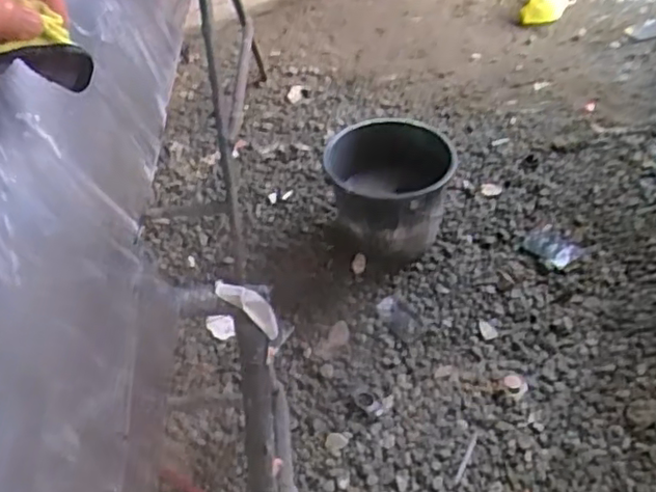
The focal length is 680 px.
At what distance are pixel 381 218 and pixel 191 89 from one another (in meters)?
0.897

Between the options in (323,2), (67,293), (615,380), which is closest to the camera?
(67,293)

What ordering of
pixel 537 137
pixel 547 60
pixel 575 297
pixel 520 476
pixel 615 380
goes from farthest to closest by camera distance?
pixel 547 60, pixel 537 137, pixel 575 297, pixel 615 380, pixel 520 476

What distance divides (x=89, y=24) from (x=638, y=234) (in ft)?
4.233

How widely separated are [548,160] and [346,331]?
2.387 ft

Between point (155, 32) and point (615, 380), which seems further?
point (615, 380)

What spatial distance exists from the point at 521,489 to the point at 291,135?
1076mm

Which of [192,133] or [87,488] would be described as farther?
[192,133]

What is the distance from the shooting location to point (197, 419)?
4.121 feet

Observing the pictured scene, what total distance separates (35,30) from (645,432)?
3.762ft

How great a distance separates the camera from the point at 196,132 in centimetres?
186.7

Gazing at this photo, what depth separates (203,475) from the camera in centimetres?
117.6

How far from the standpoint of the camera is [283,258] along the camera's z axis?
5.182 feet

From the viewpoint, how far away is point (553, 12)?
2180mm

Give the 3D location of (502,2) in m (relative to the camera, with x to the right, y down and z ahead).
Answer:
(0.600, -0.835, 2.339)

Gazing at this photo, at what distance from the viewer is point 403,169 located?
1.570 metres

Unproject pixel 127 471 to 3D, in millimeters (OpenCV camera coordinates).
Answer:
(-147, 165, 498)

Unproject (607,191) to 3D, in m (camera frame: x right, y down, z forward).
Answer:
(0.662, -0.129, 1.613)

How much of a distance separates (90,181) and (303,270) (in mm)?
1047

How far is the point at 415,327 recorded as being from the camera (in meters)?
1.362

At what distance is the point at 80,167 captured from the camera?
1.660 feet

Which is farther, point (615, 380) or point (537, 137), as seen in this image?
point (537, 137)

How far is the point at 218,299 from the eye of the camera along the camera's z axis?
555 millimetres
